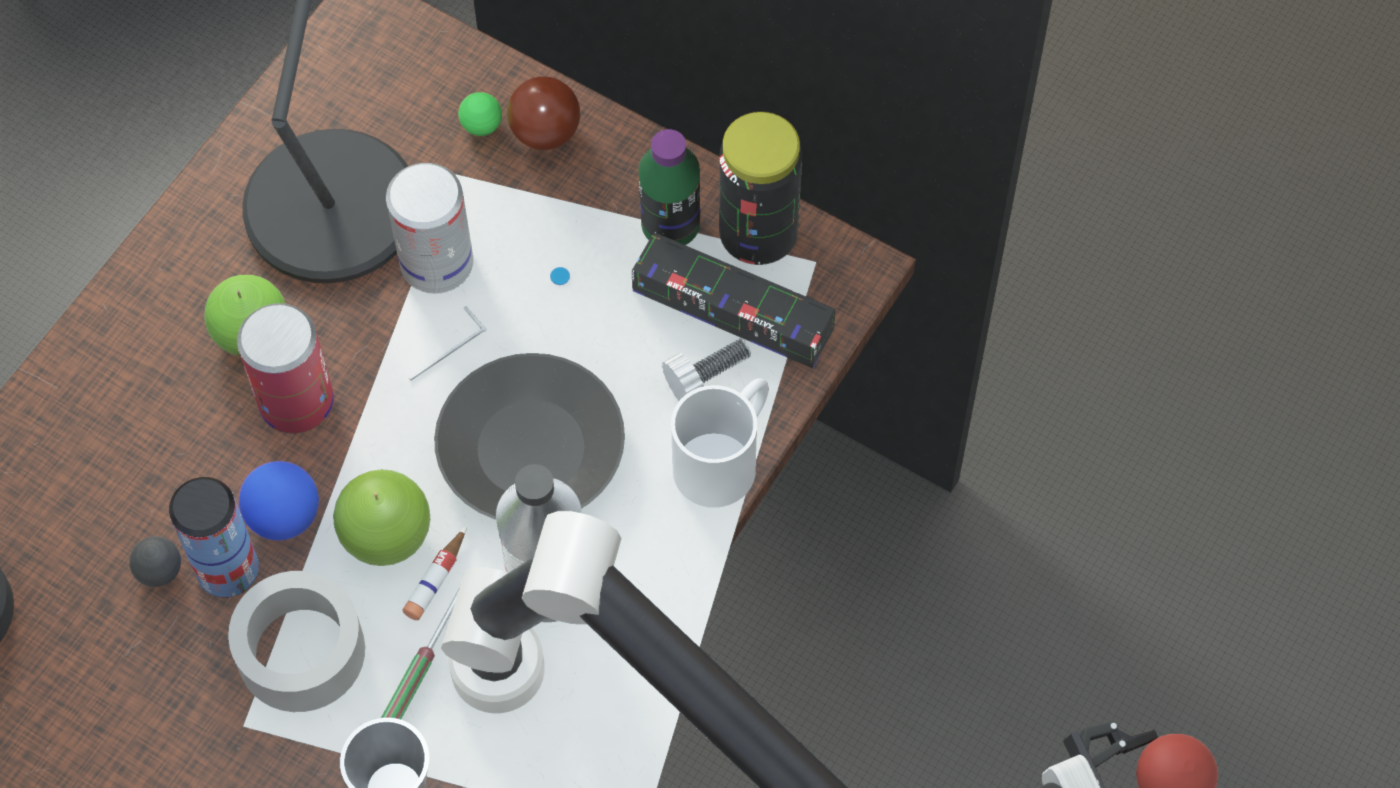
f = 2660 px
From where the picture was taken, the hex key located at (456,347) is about 234 cm away.
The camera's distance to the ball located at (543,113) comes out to 239 cm.
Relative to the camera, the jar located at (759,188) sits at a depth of 226 cm.
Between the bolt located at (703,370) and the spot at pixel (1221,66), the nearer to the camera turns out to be the bolt located at (703,370).
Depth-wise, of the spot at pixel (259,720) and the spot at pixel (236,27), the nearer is the spot at pixel (259,720).
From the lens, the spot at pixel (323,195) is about 235 cm away.
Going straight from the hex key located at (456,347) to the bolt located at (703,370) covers 22 cm.
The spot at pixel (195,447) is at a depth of 230 cm.
